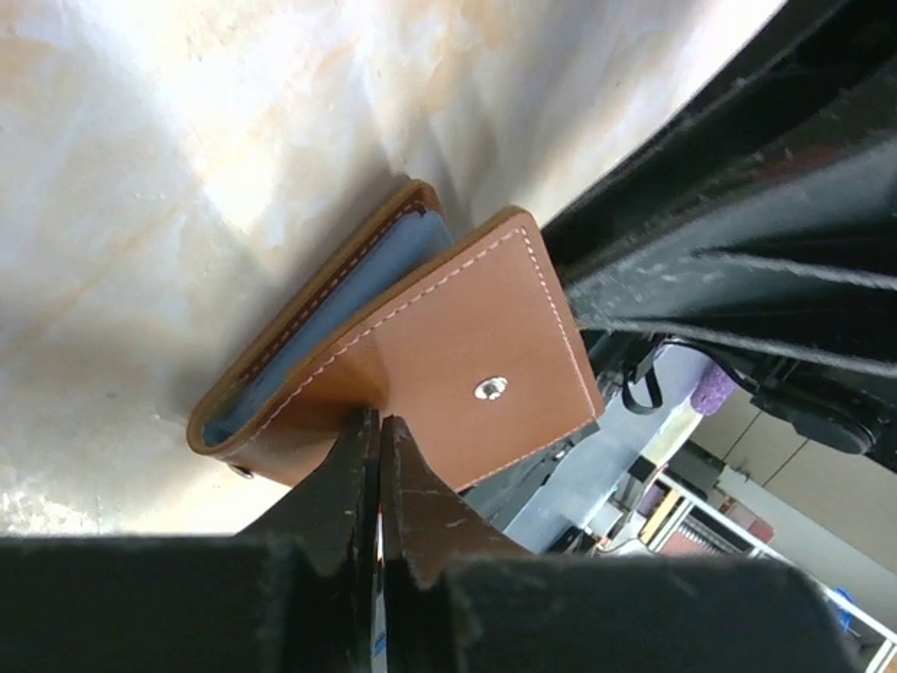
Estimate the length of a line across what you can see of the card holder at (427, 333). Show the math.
Actual size ≈ 7.9 cm
Edge pixels: (202, 452), (554, 276)
Size in the image = √((554 - 202)² + (452 - 276)²) = 394 px
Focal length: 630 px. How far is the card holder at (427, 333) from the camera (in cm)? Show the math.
Depth = focal length × actual size / size in the image = 630 × 7.9 / 394 = 12.6 cm
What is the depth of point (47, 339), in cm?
9.4
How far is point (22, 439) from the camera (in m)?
0.101
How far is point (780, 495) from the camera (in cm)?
338.4
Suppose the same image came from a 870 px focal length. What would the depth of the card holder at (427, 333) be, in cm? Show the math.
Depth = focal length × actual size / size in the image = 870 × 7.9 / 394 = 17.4 cm
